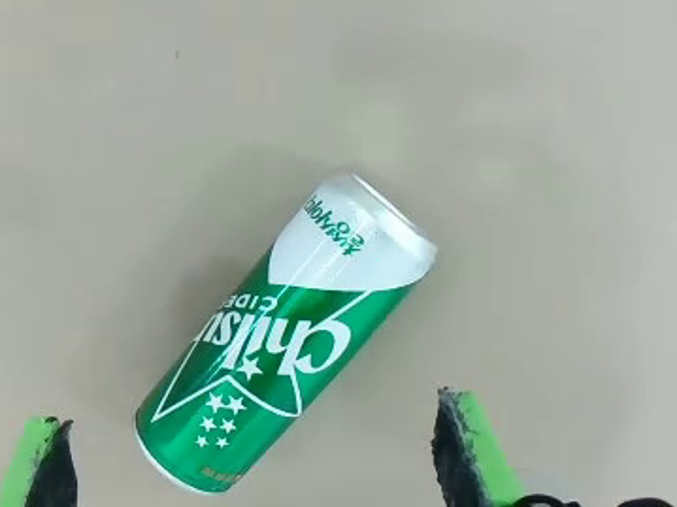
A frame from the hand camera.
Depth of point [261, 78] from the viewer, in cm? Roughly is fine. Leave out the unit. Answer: 27
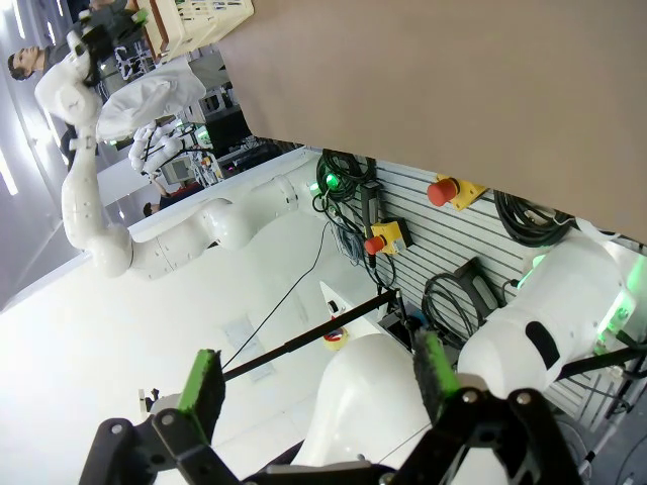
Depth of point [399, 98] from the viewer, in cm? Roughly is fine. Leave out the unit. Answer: 44
